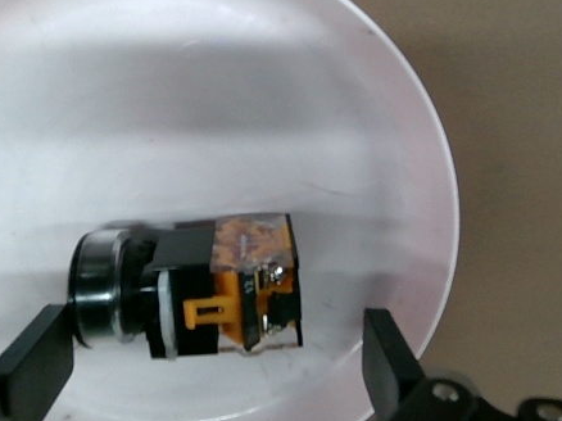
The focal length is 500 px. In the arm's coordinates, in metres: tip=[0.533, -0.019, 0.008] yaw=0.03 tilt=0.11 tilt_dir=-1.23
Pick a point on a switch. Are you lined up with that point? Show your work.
Switch: pixel (194, 292)
Spot straight below the gripper: (221, 320)
Error right in the picture ≈ -0.006 m
Error up in the picture ≈ 0.022 m
Picture right, in the arm's axes = (cos(yaw), sin(yaw)) = (cos(0.03), sin(0.03)) = (1.000, 0.030)
Picture up, in the arm's axes = (-sin(yaw), cos(yaw)) = (-0.030, 1.000)
Move = error right * picture right + error up * picture up = -0.006 * (1.000, 0.030) + 0.022 * (-0.030, 1.000) = (-0.007, 0.022) m
Target = tip + move = (0.533, -0.019) + (-0.007, 0.022) = (0.526, 0.003) m
Distance to move = sqrt((-0.007)^2 + 0.022^2) = 0.023 m
Lined up (within 0.02 m)? 0.023 >= 0.02, so no
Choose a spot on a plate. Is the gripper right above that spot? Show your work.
Plate: pixel (149, 60)
Spot straight below the gripper: (221, 320)
Error right in the picture ≈ -0.020 m
Error up in the picture ≈ 0.085 m
Picture right, in the arm's axes = (cos(yaw), sin(yaw)) = (cos(0.03), sin(0.03)) = (1.000, 0.030)
Picture up, in the arm's axes = (-sin(yaw), cos(yaw)) = (-0.030, 1.000)
Move = error right * picture right + error up * picture up = -0.020 * (1.000, 0.030) + 0.085 * (-0.030, 1.000) = (-0.023, 0.084) m
Target = tip + move = (0.533, -0.019) + (-0.023, 0.084) = (0.510, 0.065) m
Distance to move = sqrt((-0.023)^2 + 0.084^2) = 0.087 m
Lined up (within 0.02 m)? 0.087 >= 0.02, so no
